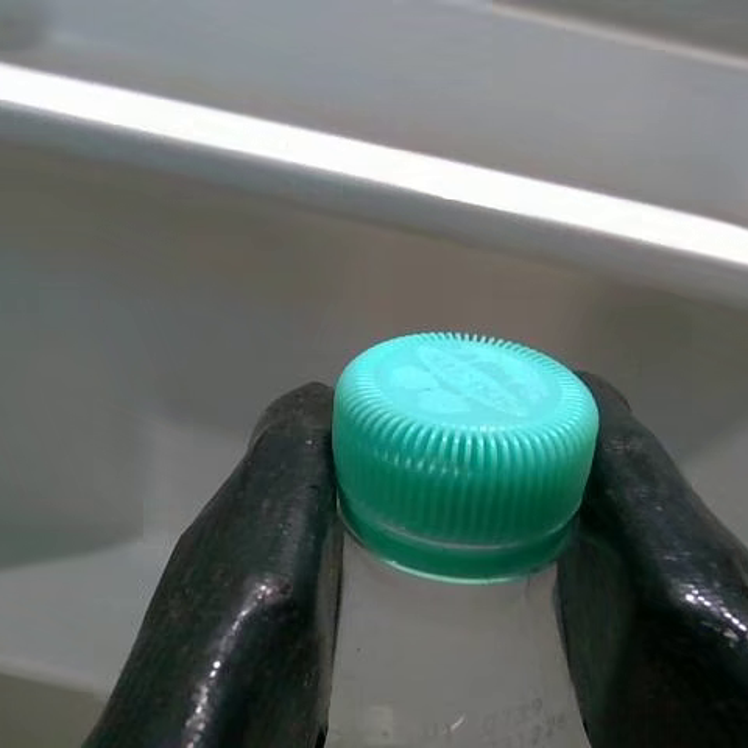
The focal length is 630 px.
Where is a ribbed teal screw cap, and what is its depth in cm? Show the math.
Location: (466, 432)
Endpoints: (334, 438), (585, 474)
Apparent span = √((585 - 334)² + (474 - 438)²) = 254 px
Real span ≈ 2.7 cm
Depth = focal length · real span / apparent span = 630 · 2.7 / 254 = 6.7 cm
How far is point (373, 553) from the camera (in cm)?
7.1
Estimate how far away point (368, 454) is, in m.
0.067
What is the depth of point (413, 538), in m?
0.067
